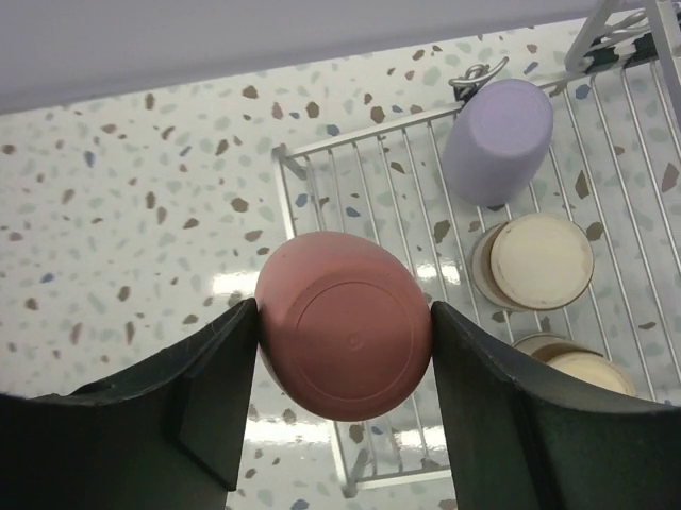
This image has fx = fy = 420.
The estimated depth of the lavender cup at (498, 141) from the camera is 264 mm.
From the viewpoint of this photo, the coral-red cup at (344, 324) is 125 mm away.
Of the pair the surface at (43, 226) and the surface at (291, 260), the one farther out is the surface at (43, 226).
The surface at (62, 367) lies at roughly 492 mm from the camera.
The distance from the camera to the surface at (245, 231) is 457 mm.
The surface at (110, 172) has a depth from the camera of 496 mm.
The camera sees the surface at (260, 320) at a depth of 139 mm.
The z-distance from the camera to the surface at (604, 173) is 389 mm.
